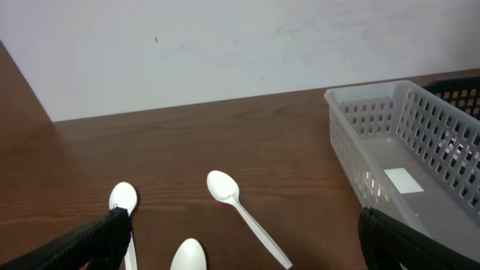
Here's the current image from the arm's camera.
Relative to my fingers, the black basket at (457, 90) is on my right.
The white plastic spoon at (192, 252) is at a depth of 26 cm.
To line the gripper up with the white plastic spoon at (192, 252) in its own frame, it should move 5 cm left and 15 cm down.
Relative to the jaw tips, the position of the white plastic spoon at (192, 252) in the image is lower.
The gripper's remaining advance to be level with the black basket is 27 cm.
